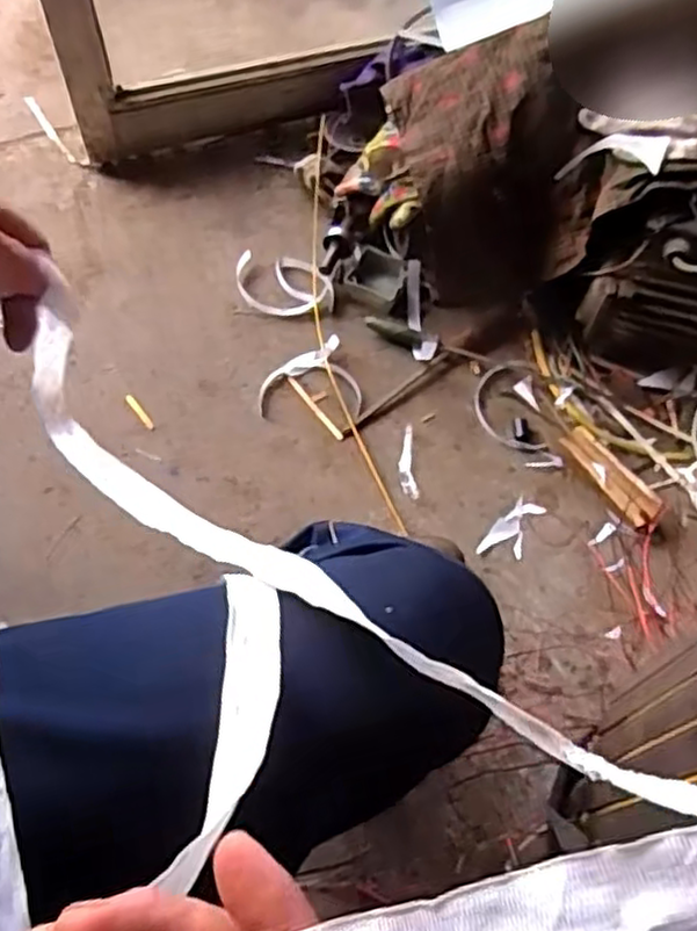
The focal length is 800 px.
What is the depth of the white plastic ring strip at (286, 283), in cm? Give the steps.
Opposite edges: (234, 278), (334, 296)
Actual size ≈ 14.1 cm
Size in pixels = sqrt((334 - 234)^2 + (296 - 278)^2) = 102 px
Depth = focal length * actual size / size in pixels = 800 * 14.1 / 102 = 110.6 cm
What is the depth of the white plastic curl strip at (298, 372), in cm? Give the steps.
Opposite edges: (256, 396), (362, 396)
Actual size ≈ 13.5 cm
Size in pixels = 362 - 256 = 106 px
Depth = focal length * actual size / size in pixels = 800 * 13.5 / 106 = 101.9 cm
